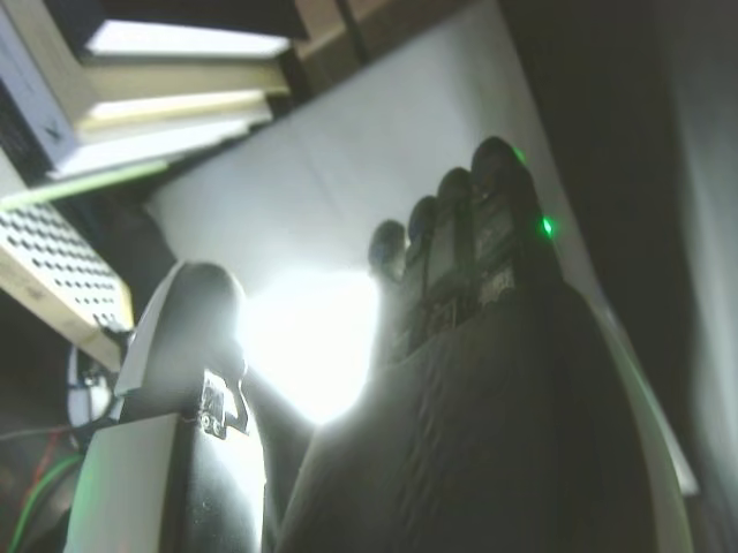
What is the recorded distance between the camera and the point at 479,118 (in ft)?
0.937

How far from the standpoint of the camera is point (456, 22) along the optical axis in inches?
10.77

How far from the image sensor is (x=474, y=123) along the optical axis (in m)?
0.287

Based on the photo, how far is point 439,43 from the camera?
0.910 feet

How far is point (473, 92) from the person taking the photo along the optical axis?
0.927 feet

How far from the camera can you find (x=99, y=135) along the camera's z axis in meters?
0.182
